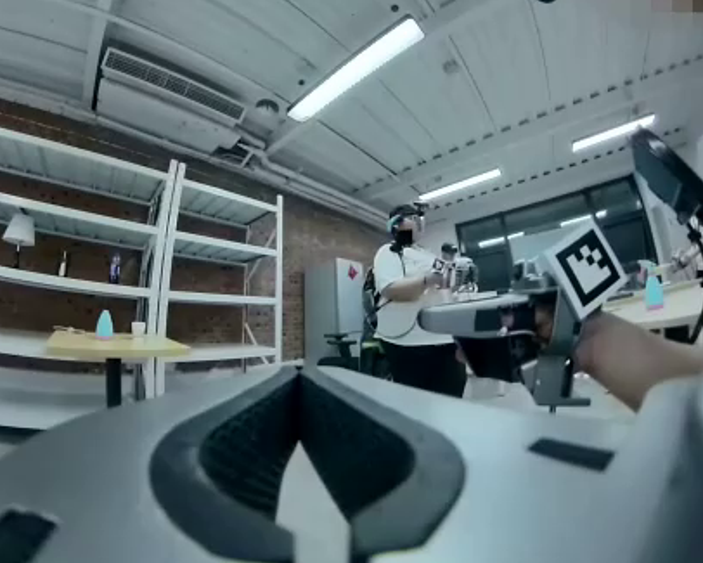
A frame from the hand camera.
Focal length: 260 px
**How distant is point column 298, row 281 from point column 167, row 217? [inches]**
73.2

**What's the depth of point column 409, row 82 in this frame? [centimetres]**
197.2

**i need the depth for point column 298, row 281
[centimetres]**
316.3

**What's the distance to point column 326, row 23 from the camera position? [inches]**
52.2

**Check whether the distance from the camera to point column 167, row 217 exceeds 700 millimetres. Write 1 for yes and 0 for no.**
1

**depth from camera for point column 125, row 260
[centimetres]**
166.6

